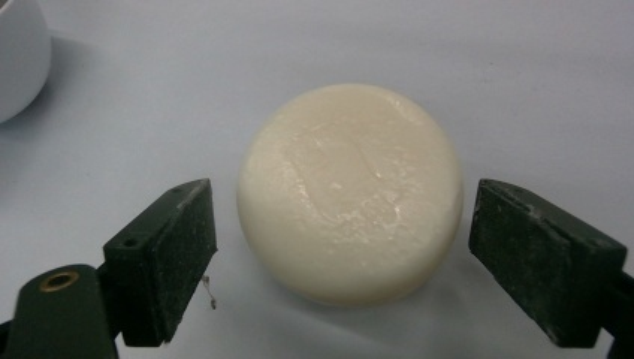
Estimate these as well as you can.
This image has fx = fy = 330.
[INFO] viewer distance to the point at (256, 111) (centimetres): 13.6
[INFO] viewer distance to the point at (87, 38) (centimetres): 16.8
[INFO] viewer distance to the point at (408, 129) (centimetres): 8.7
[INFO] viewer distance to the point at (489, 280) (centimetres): 10.3
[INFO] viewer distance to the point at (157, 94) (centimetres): 14.8
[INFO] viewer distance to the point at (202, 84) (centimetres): 14.5
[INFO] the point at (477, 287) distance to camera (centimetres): 10.2
